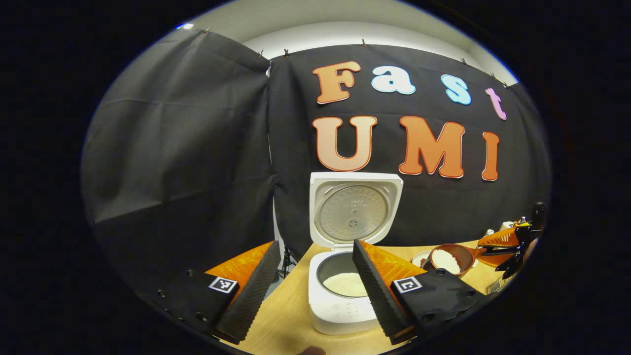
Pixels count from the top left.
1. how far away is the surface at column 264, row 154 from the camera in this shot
It's 88.7 cm away.
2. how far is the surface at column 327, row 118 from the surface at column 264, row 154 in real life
Looks like 43.1 cm.
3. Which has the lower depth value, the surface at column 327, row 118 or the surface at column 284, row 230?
The surface at column 327, row 118 sits closer.
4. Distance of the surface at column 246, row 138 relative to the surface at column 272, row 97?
Somewhere around 39.5 cm.
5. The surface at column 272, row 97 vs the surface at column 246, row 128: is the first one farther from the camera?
yes
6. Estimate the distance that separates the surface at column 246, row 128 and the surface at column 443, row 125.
Approximately 100.2 cm.
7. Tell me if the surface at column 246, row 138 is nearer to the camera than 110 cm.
yes
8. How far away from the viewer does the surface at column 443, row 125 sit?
Somewhere near 53.7 cm.
